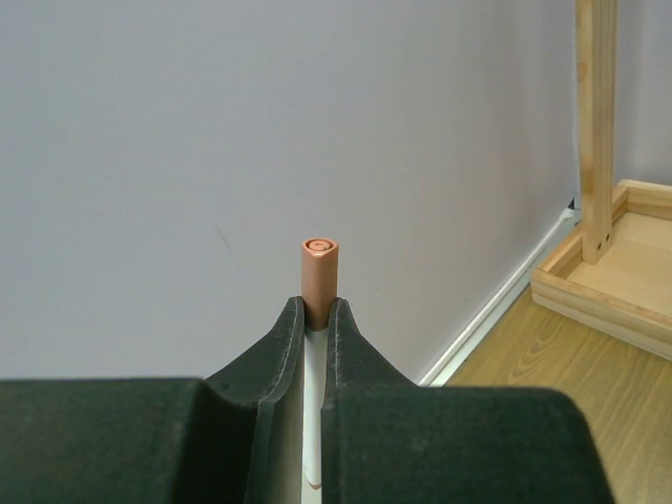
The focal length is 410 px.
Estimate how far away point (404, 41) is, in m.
0.381
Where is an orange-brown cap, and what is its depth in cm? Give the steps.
Pixel: (319, 269)
Edge pixels: (320, 238), (320, 330)
Apparent size = 330 - 238 = 92 px
Physical size ≈ 3.1 cm
Depth = focal length * physical size / apparent size = 410 * 3.1 / 92 = 13.8 cm
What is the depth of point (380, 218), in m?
0.426
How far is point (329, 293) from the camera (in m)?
0.140
